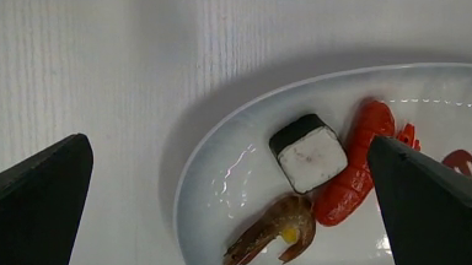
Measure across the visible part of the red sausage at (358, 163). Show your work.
True size ≈ 9.1 cm
Edge pixels: (329, 225), (385, 106)
Size in the image = sqrt((385 - 329)^2 + (225 - 106)^2) = 132 px
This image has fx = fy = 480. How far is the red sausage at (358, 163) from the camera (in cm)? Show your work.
Depth = focal length * true size / size in the image = 480 * 9.1 / 132 = 33.1 cm
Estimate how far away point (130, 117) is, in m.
0.31
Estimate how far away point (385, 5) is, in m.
0.33
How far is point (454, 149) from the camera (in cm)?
36.5
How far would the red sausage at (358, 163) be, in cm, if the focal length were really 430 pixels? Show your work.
Depth = focal length * true size / size in the image = 430 * 9.1 / 132 = 29.6 cm
